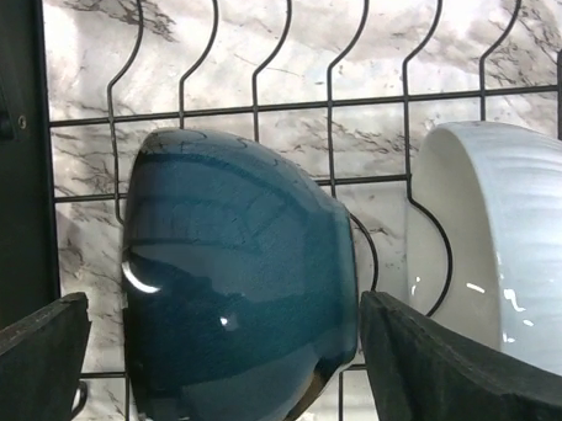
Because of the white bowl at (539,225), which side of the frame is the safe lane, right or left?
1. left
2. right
1
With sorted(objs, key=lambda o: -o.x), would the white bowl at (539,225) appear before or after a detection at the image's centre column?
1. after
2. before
2
